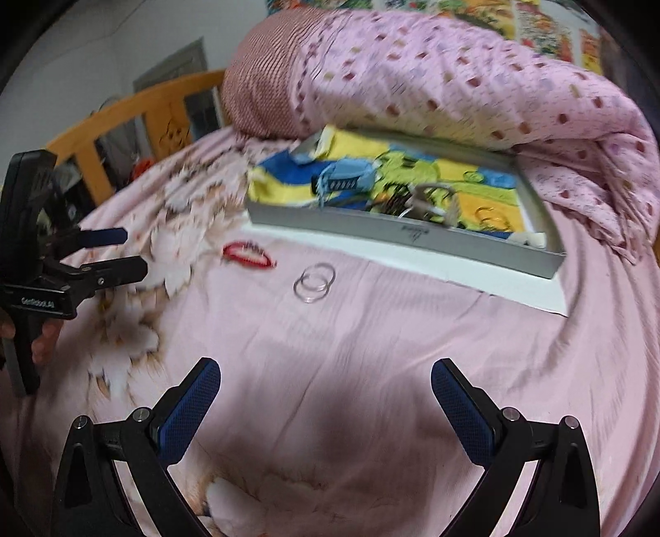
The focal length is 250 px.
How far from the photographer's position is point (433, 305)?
183 millimetres

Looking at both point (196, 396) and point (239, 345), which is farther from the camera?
point (239, 345)

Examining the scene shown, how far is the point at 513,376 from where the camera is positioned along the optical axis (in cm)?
13.3

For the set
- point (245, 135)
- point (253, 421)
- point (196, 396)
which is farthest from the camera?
point (245, 135)

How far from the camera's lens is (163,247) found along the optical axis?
26.3 centimetres

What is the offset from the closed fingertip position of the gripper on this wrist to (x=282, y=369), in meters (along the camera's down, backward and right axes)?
(0.017, -0.030, -0.029)

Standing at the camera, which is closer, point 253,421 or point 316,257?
point 253,421

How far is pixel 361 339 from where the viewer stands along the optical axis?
170mm

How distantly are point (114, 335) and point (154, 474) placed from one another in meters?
0.212

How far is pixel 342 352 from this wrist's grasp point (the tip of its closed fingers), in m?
0.038

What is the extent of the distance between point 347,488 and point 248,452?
6.1 cm

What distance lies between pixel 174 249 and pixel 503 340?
0.340 m

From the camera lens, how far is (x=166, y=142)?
0.438 meters

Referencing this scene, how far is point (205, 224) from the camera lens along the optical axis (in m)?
0.283

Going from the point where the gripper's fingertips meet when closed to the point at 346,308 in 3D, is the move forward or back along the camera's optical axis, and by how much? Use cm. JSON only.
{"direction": "forward", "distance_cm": 6.0}

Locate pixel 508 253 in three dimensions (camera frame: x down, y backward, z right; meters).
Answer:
(-0.031, -0.185, 0.165)

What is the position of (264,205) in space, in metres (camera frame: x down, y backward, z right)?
(-0.085, -0.246, -0.063)

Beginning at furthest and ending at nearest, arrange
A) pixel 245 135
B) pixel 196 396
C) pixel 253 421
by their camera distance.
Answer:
pixel 245 135, pixel 253 421, pixel 196 396

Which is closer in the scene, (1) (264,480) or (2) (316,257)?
(1) (264,480)

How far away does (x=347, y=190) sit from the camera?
0.853 ft

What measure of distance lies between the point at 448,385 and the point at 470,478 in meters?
0.074

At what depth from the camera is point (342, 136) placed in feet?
1.233

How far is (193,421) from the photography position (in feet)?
0.255

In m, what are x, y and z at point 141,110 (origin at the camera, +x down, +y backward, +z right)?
(-0.382, -0.333, -0.396)

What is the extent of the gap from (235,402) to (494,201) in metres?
0.360

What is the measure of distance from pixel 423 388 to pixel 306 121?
1.437ft

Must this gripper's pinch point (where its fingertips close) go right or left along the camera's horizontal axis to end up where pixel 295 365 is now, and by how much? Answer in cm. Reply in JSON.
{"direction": "left", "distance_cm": 2.1}
